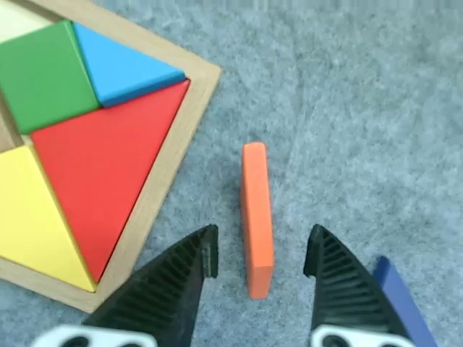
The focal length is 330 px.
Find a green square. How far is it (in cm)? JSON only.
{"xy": [45, 84], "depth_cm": 12.8}
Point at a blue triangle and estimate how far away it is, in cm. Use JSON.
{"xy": [124, 74], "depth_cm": 12.9}
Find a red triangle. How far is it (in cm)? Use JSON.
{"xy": [97, 155], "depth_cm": 13.4}
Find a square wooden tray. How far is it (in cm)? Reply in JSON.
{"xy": [203, 74], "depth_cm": 13.3}
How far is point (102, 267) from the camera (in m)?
0.141
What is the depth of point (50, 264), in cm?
13.9
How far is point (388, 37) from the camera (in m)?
0.144
